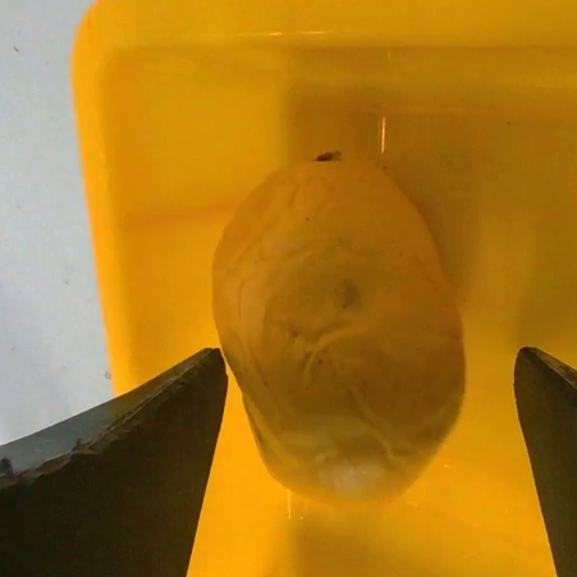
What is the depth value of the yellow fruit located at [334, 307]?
11.9 cm
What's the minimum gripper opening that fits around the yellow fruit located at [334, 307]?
5.5 cm
